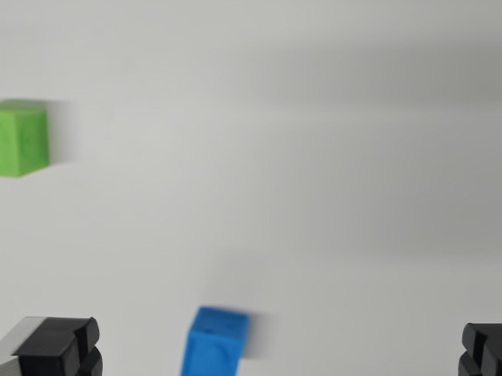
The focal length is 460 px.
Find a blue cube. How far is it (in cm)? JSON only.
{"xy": [214, 346], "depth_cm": 43.7}
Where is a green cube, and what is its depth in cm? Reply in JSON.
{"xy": [20, 138], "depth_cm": 39.0}
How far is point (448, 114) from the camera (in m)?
0.43
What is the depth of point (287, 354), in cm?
49.5
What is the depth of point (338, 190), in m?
0.45
